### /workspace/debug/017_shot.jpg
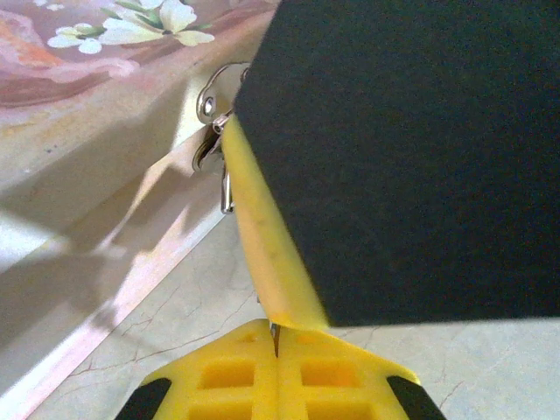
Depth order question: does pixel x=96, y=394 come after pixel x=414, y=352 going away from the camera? No
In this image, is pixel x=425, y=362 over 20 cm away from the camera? No
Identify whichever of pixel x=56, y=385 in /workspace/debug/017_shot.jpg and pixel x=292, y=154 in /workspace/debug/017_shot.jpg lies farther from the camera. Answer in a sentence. Between pixel x=56, y=385 in /workspace/debug/017_shot.jpg and pixel x=292, y=154 in /workspace/debug/017_shot.jpg, the greater distance from the camera belongs to pixel x=56, y=385 in /workspace/debug/017_shot.jpg.
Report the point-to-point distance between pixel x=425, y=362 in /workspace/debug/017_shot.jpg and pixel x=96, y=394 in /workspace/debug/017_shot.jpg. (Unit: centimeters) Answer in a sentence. distance from pixel x=425, y=362 in /workspace/debug/017_shot.jpg to pixel x=96, y=394 in /workspace/debug/017_shot.jpg is roughly 12 cm
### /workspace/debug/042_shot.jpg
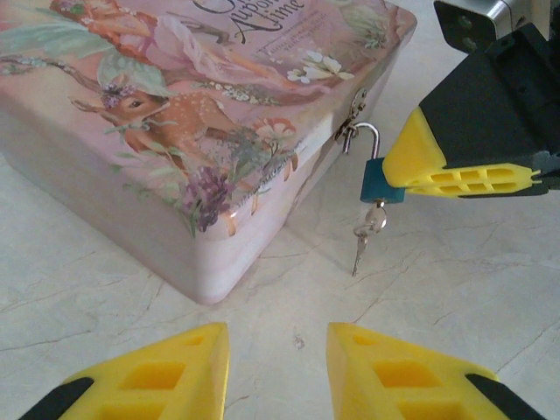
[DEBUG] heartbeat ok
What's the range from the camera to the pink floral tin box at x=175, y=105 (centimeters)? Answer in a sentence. The distance between the lens and the pink floral tin box at x=175, y=105 is 15 cm.
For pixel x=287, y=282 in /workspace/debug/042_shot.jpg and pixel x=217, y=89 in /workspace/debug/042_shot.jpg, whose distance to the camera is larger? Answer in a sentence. Between pixel x=287, y=282 in /workspace/debug/042_shot.jpg and pixel x=217, y=89 in /workspace/debug/042_shot.jpg, the greater distance from the camera belongs to pixel x=287, y=282 in /workspace/debug/042_shot.jpg.
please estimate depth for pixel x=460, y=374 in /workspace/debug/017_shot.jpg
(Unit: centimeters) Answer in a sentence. From where the picture was taken, pixel x=460, y=374 in /workspace/debug/017_shot.jpg is about 13 cm away.
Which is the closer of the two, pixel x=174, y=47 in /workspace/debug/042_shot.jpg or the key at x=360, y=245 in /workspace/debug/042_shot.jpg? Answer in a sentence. Of pixel x=174, y=47 in /workspace/debug/042_shot.jpg and the key at x=360, y=245 in /workspace/debug/042_shot.jpg, the one in front from the camera's view is pixel x=174, y=47 in /workspace/debug/042_shot.jpg.
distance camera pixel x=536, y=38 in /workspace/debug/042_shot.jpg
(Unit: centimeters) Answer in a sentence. In camera coordinates, pixel x=536, y=38 in /workspace/debug/042_shot.jpg has a depth of 14 cm.
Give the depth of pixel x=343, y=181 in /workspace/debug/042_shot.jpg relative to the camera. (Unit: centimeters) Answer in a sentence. The depth of pixel x=343, y=181 in /workspace/debug/042_shot.jpg is 26 cm.
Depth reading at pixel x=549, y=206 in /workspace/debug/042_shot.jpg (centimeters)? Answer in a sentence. Relative to the camera, pixel x=549, y=206 in /workspace/debug/042_shot.jpg sits at a depth of 28 cm.
